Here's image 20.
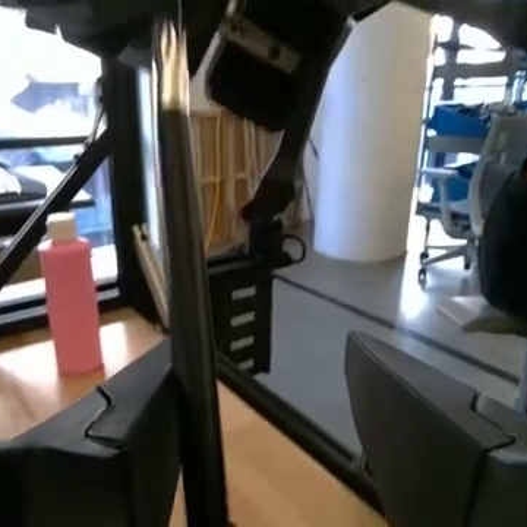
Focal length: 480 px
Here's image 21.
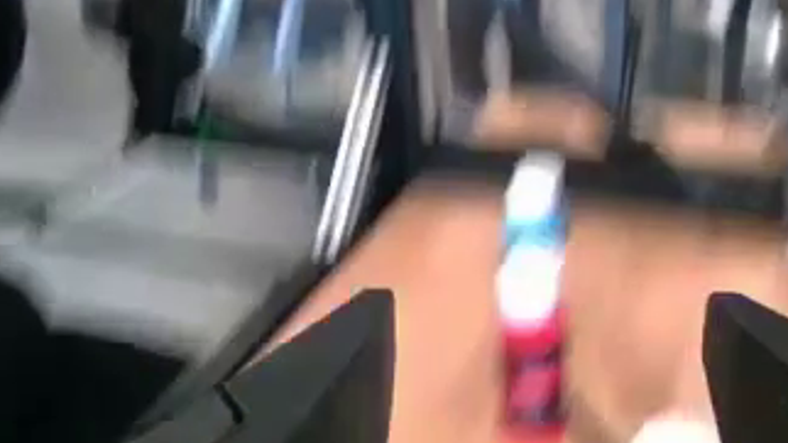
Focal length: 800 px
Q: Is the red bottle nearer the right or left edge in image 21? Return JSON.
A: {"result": "right"}
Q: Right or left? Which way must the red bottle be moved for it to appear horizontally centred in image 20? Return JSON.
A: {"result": "right"}
